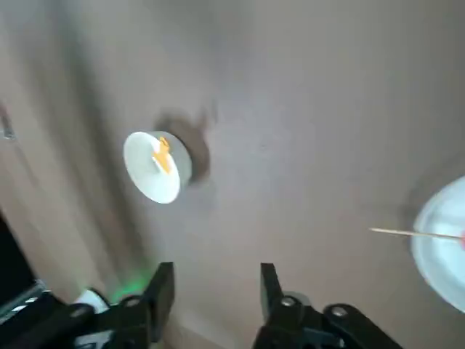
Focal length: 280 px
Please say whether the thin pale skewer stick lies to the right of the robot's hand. Yep
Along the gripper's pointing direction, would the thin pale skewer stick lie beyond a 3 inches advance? Yep
